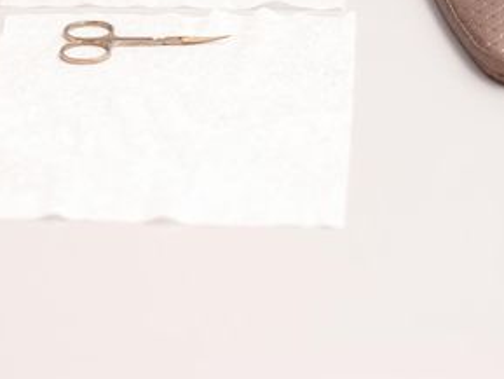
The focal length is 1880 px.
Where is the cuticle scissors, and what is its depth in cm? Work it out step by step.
Location: (107, 39)
Edges: (60, 49), (229, 35)
Size in the image = sqrt((229 - 60)^2 + (49 - 35)^2) = 170 px
Real size ≈ 9.0 cm
Distance = focal length * real size / size in the image = 1880 * 9.0 / 170 = 99.5 cm
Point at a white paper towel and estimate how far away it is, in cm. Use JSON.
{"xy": [164, 123], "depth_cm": 93.6}
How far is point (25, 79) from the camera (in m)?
0.98
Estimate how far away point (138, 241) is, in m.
0.88
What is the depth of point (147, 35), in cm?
99.6
